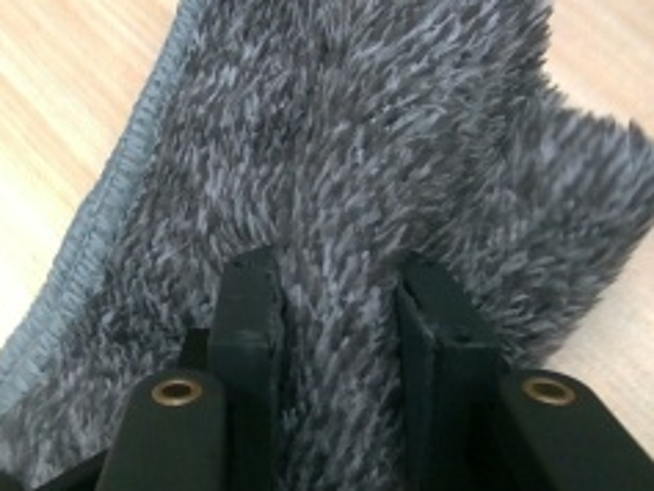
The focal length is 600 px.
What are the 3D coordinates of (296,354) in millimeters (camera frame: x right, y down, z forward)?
(-5, 16, 89)

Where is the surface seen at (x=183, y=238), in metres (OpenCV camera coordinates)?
(-0.026, -0.001, 0.108)

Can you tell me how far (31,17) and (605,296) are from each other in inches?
6.11

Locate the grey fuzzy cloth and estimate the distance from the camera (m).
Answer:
[384,133], 0.100 m

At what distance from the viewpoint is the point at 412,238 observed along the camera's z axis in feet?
0.32

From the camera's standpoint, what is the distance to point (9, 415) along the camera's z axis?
0.09 m

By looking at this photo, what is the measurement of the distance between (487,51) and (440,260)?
1.47 inches

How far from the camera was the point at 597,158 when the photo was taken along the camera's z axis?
0.10m

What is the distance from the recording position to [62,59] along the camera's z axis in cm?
14.8

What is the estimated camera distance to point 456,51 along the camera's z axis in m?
0.11

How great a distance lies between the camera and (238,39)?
0.12 m

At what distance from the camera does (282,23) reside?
0.403ft

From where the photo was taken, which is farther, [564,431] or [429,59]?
[429,59]

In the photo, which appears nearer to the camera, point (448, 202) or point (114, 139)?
point (448, 202)

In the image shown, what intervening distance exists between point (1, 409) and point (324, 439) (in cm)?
5.5

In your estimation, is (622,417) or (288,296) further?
(622,417)

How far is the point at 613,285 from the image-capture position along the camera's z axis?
134 mm

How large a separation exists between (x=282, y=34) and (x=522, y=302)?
69 mm
